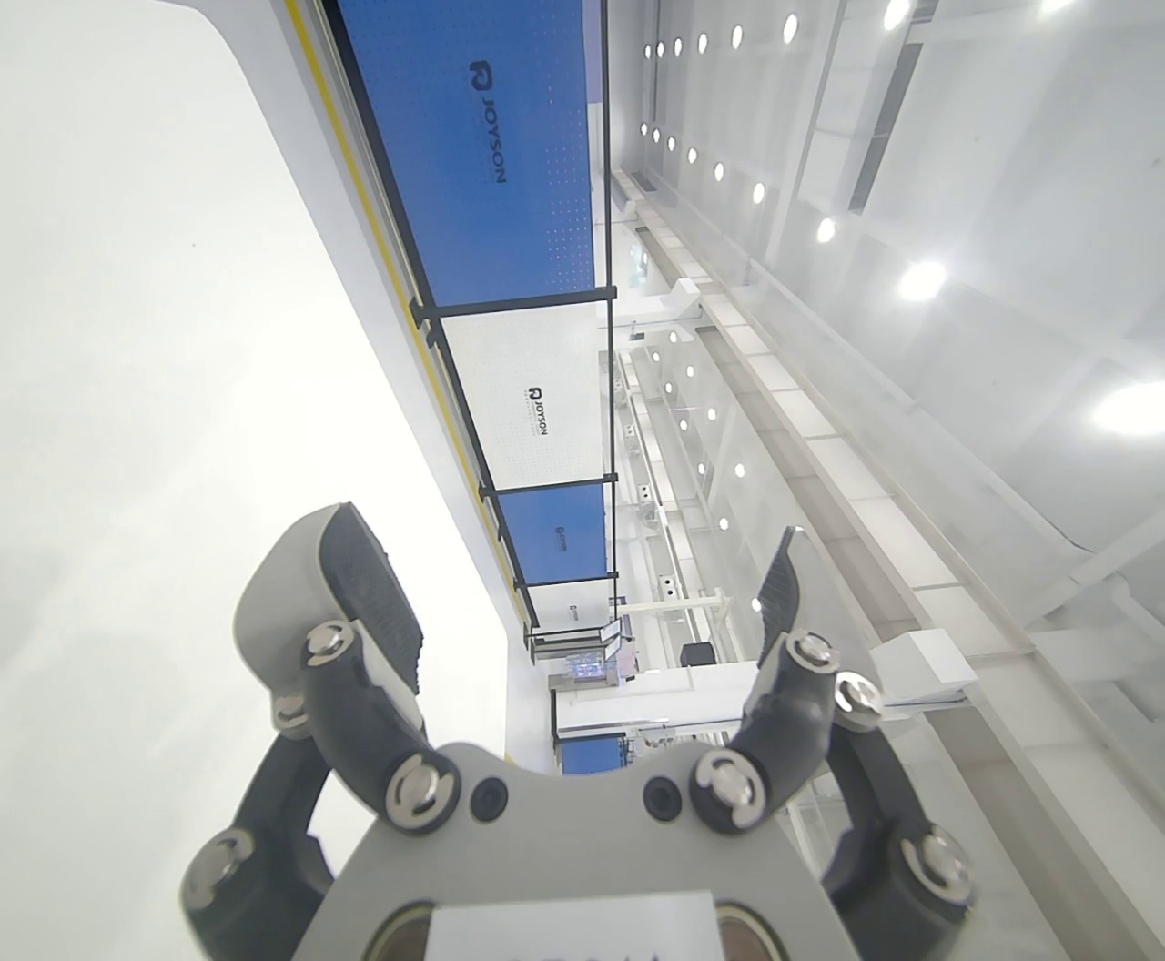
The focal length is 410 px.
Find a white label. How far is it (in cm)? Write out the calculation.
Position in the image: (649, 925)
Opposite edges: (430, 926), (716, 926)
Apparent span = 716 - 430 = 286 px
True span ≈ 3.2 cm
Depth = focal length × true span / apparent span = 410 × 3.2 / 286 = 4.6 cm
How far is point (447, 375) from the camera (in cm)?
241.4
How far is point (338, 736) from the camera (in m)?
0.068
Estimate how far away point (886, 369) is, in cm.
352.6
